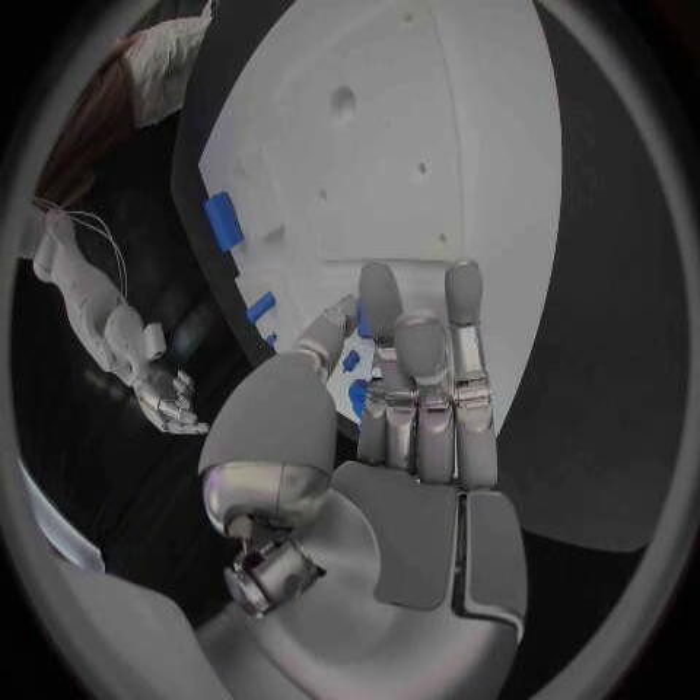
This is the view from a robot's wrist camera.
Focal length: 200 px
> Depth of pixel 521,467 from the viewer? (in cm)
The camera is 15.5 cm from pixel 521,467.
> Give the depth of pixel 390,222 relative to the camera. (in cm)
10.6 cm.
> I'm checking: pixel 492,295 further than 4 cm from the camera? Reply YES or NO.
YES
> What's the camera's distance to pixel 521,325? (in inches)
Approximately 3.7 in.
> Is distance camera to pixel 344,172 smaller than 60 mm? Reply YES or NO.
NO
